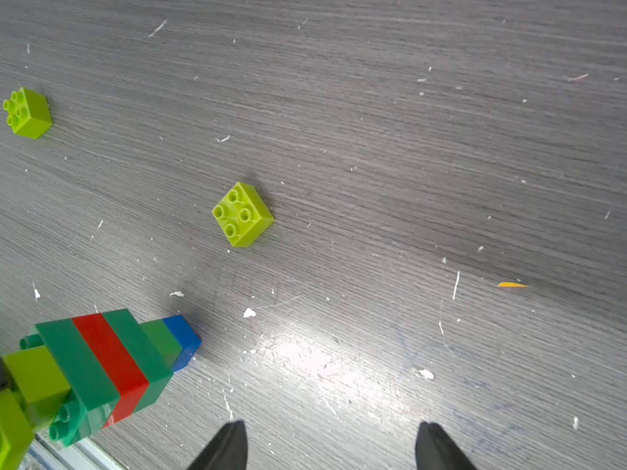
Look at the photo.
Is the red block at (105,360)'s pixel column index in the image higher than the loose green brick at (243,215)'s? No.
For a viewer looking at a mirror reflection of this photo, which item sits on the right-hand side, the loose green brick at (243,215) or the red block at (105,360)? The red block.
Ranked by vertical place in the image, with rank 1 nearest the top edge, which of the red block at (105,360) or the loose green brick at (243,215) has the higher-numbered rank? The red block.
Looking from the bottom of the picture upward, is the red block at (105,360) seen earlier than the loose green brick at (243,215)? Yes.
